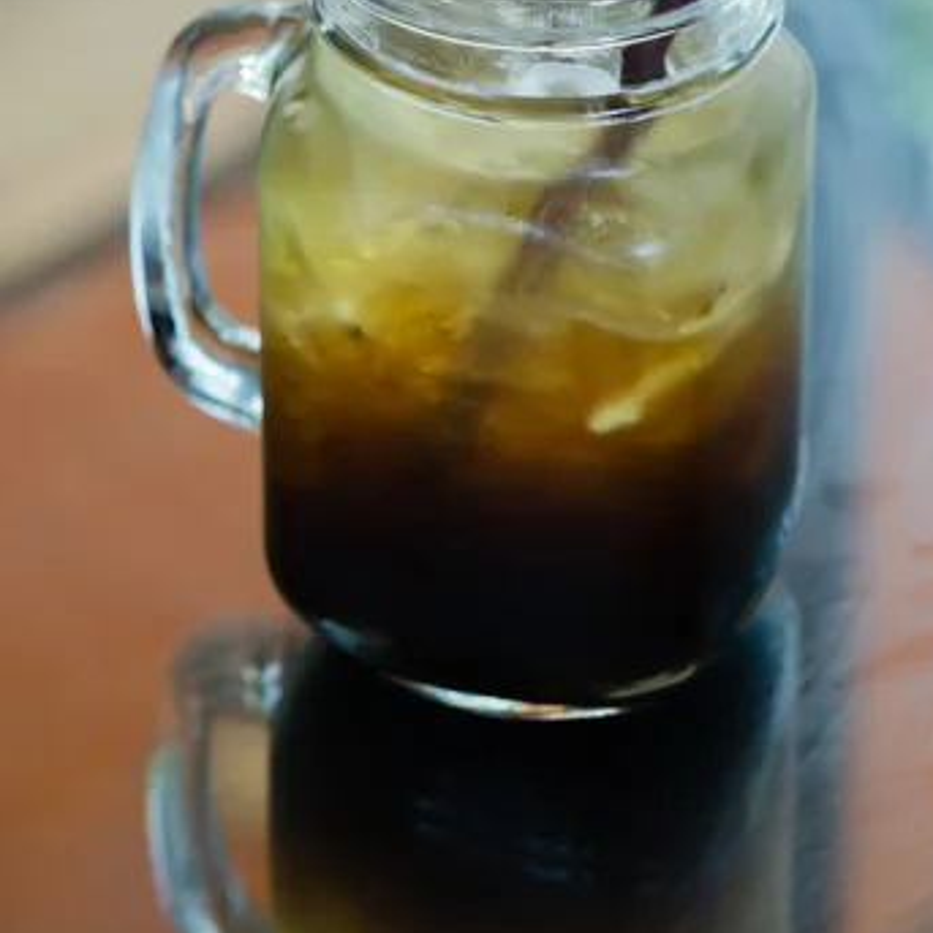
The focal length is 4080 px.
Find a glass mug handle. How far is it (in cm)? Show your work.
Pixel: (175, 205)
Opposite edges: (186, 390), (218, 9)
Size in pixels = √((218 − 186)² + (390 − 9)²) = 382 px
Physical size ≈ 5.9 cm
Distance from the camera = focal length × physical size ÷ size in pixels = 4080 × 5.9 ÷ 382 = 63.0 cm
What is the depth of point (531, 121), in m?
0.58
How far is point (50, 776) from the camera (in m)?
0.62
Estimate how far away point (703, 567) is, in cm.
60.6
